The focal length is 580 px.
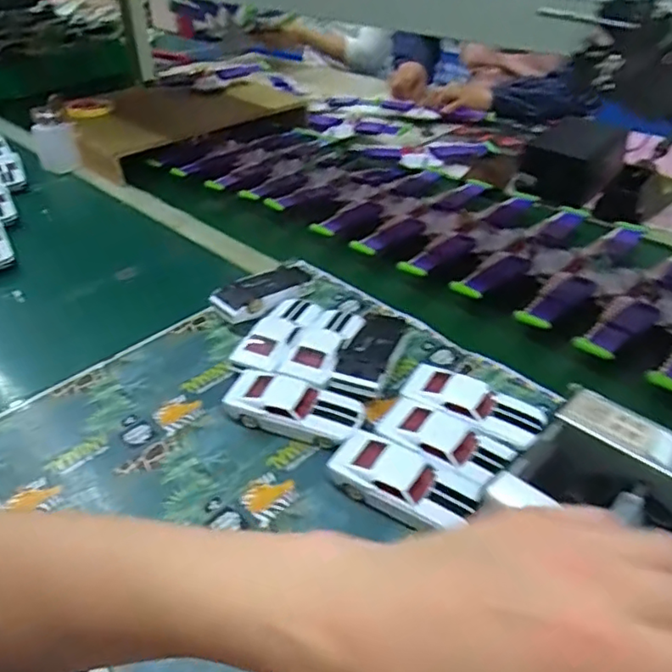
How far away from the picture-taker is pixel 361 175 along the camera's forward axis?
997mm

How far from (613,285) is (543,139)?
44.7 centimetres

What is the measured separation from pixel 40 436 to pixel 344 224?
504mm

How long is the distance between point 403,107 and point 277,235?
0.484 metres

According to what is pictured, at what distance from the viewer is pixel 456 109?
123.3 cm

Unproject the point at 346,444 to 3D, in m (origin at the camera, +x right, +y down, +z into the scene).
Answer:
(0.009, 0.096, 0.517)

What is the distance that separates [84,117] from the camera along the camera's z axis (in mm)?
1182

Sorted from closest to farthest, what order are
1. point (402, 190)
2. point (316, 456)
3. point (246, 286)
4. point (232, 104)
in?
1. point (316, 456)
2. point (246, 286)
3. point (402, 190)
4. point (232, 104)

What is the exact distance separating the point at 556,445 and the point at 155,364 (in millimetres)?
437

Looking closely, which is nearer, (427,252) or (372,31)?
(427,252)

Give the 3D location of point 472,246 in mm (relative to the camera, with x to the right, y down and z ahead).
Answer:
(183, -120, 783)

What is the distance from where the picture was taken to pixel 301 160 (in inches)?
39.69

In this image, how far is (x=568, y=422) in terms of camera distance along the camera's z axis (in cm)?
36.6

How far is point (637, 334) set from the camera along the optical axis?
0.633m

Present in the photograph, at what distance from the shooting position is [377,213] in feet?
2.876

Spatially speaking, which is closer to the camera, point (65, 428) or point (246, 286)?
point (65, 428)

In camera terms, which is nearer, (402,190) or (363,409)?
(363,409)

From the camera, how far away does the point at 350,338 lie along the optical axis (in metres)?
0.621

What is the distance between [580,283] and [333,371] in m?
0.344

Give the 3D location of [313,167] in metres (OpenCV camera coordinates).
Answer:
(-0.039, -0.292, 1.010)

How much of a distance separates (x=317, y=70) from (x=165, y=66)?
1.534ft

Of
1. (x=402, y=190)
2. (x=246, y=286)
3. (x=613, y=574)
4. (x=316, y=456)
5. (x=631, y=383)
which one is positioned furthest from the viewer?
(x=402, y=190)

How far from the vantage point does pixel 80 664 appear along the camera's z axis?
26.0cm
